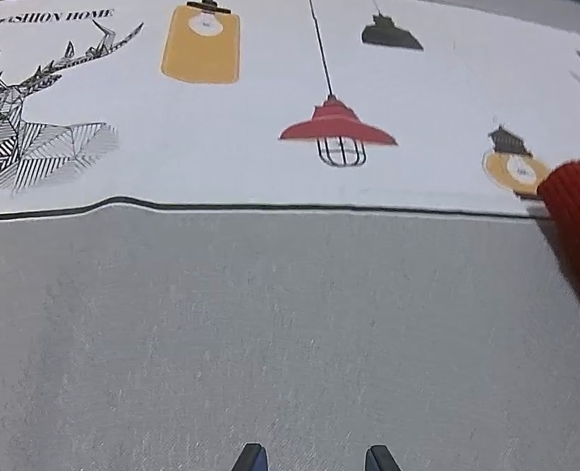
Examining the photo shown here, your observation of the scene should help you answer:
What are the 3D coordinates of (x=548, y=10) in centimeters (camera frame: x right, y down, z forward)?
(31.4, -29.8, 56.7)

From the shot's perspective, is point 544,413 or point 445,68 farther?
point 445,68

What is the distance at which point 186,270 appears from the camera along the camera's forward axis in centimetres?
26.9

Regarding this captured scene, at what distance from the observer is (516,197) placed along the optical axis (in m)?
0.334

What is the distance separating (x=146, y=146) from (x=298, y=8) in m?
0.230

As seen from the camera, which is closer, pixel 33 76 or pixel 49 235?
pixel 49 235

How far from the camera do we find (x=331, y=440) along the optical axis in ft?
0.717

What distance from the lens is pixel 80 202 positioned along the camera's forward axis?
293mm

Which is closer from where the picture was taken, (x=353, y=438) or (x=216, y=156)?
(x=353, y=438)

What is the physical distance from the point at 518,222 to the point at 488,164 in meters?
0.054

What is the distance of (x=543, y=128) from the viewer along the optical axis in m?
0.395

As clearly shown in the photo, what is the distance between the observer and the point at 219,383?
0.758 ft

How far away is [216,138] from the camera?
335 millimetres

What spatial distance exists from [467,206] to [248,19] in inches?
10.14

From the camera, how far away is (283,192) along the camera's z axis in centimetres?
30.9

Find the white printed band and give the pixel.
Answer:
(262, 92)

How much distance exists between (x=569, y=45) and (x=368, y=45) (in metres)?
0.261

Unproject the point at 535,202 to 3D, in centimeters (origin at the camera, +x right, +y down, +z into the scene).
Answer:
(16.6, -2.8, 33.4)
